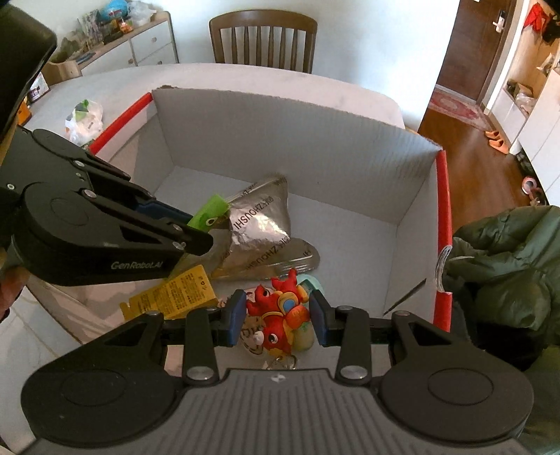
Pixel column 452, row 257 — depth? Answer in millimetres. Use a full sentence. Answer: In camera coordinates, pixel column 452, row 257 has a depth of 567 millimetres.
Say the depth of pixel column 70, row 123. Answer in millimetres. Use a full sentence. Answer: Measured from the camera, pixel column 70, row 123 is 312 millimetres away.
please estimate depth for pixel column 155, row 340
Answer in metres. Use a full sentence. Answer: In this image, the depth of pixel column 155, row 340 is roughly 0.071 metres.
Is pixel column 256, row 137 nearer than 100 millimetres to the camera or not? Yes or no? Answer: no
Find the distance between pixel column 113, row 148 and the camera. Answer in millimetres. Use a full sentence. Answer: Along the camera's viewing axis, pixel column 113, row 148 is 197 millimetres out.
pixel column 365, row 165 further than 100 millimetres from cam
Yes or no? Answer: yes
